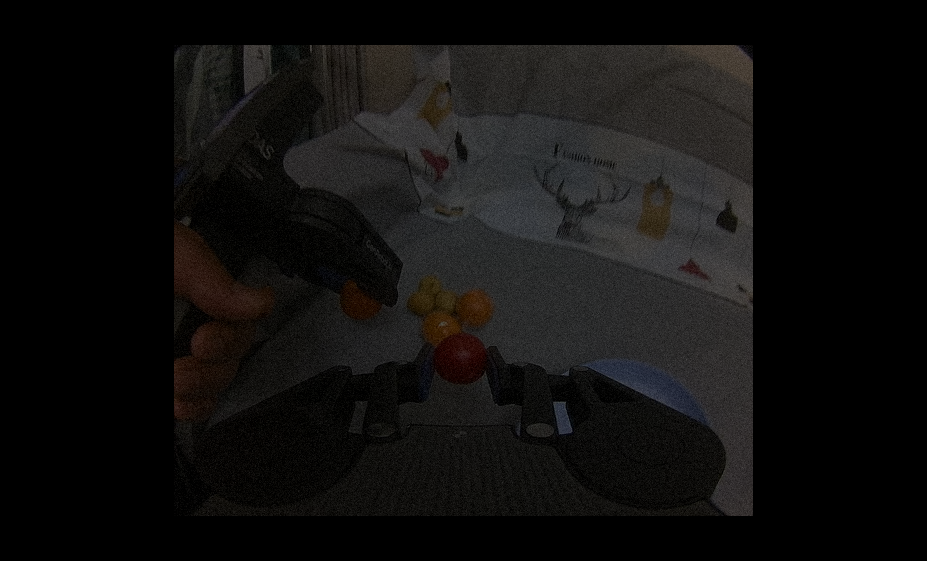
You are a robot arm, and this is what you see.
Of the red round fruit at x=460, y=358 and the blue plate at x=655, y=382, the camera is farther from the blue plate.
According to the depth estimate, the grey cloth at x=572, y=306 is 30.5cm from the camera.
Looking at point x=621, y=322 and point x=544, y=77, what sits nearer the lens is point x=621, y=322.
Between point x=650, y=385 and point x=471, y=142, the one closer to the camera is point x=650, y=385.
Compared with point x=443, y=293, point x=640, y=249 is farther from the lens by 10.5cm.
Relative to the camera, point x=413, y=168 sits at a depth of 40.9cm.
